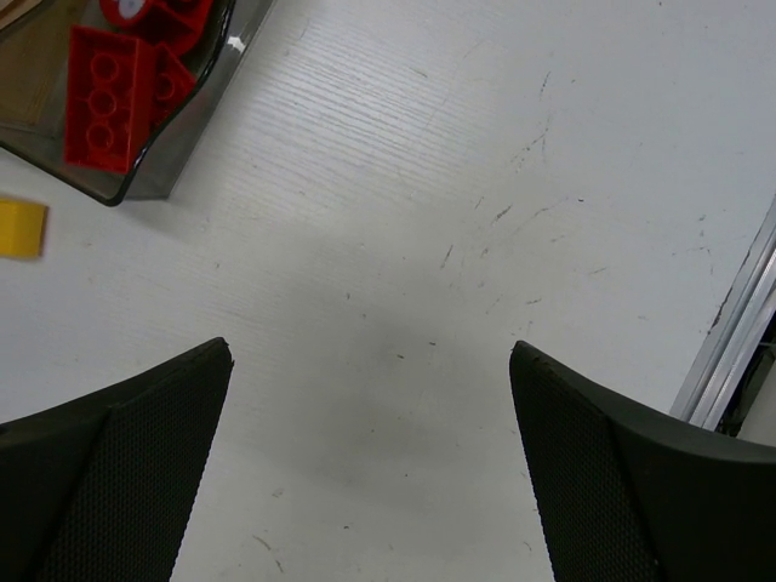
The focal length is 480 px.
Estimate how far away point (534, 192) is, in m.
0.295
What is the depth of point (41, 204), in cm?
27.6
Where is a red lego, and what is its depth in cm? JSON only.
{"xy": [112, 66], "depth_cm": 22.4}
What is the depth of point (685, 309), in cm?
31.4
